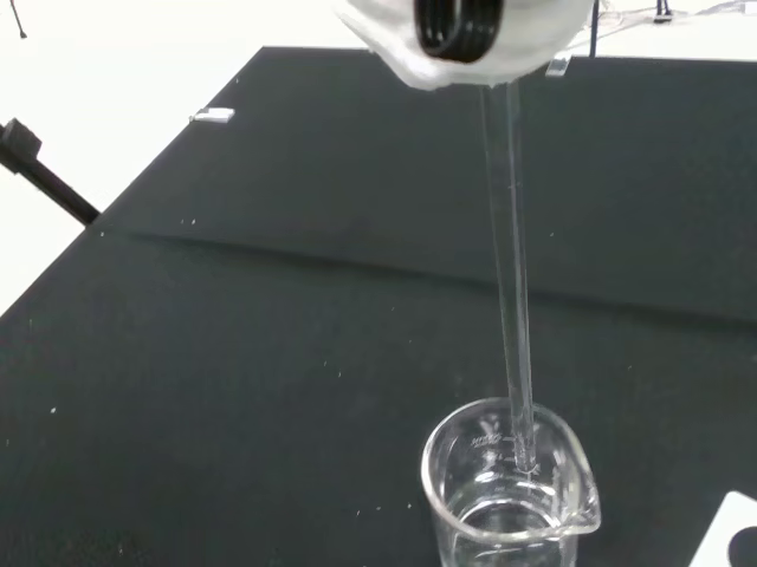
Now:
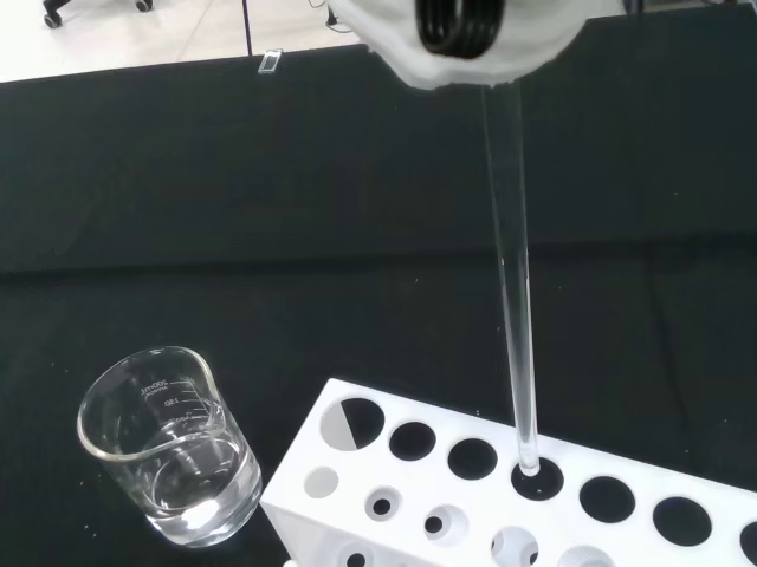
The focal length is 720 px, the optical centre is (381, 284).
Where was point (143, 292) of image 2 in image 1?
[422, 302]
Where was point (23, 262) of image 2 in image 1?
[294, 244]
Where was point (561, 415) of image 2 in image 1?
out of view
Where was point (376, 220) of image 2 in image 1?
[698, 270]
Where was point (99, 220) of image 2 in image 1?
[373, 213]
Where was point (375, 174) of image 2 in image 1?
[693, 214]
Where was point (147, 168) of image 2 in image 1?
[423, 164]
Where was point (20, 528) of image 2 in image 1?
[293, 548]
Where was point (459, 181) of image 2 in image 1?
out of view
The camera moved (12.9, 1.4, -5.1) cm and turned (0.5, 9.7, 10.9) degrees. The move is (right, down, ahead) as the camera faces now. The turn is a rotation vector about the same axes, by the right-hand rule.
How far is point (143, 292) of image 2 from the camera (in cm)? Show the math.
Same point in image 1: (422, 302)
Lens distortion: small
Corrected for the turn = (422, 302) rotated by (-0.5, -9.7, -10.9) degrees = (304, 312)
Shift in x = 304 - 143 = 161 px
Pixels from centre = 304 - 381 = -77 px
Depth = (focal length * move right - pixels from centre * move ahead) / shift = (720 * 12.9 - (-77) * (-5.1)) / 161 = (9288 - 392.7) / 161 = 8895.3 / 161 = 55.3 cm
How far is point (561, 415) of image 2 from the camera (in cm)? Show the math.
Same point in image 1: out of view, so can't triangulate
Depth by eye: about 43.2 cm
